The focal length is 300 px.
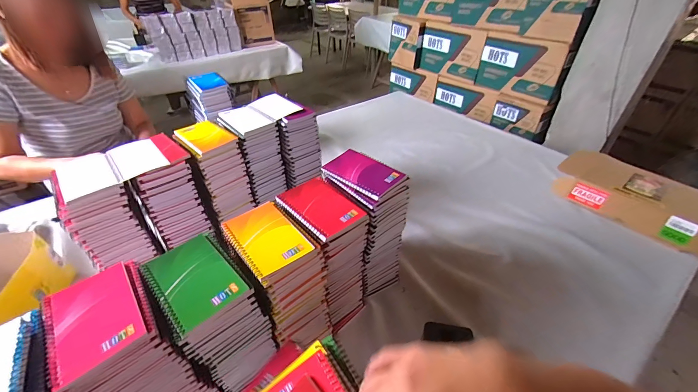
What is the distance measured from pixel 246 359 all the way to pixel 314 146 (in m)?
0.488

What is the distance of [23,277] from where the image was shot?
53.5 centimetres

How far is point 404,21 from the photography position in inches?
76.30

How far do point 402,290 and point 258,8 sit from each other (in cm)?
227.5

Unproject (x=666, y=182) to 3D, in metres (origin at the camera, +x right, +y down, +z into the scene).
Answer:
(0.852, -0.036, 0.816)

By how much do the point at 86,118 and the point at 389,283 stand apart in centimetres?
105.1

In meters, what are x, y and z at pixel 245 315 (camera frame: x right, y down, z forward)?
(-0.129, 0.150, 0.376)

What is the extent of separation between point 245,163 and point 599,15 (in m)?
1.547

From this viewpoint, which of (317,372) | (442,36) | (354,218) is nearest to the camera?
(317,372)

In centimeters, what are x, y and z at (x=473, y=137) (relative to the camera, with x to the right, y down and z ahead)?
(48.5, -22.9, 118.5)

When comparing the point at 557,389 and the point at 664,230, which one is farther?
the point at 664,230

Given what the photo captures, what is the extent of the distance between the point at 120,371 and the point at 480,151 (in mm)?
1178

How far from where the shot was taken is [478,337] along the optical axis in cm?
57.8

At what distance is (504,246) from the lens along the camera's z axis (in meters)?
0.742

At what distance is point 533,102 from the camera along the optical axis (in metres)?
1.538

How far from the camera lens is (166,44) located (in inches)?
75.90

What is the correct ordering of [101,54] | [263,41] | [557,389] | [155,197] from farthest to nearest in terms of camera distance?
[263,41] > [101,54] > [155,197] > [557,389]

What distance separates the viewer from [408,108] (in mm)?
1399

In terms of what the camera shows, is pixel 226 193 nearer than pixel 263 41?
Yes

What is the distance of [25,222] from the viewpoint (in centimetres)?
80.4

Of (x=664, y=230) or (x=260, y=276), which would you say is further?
(x=664, y=230)

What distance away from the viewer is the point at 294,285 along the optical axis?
41.9cm

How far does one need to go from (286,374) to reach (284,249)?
5.72 inches
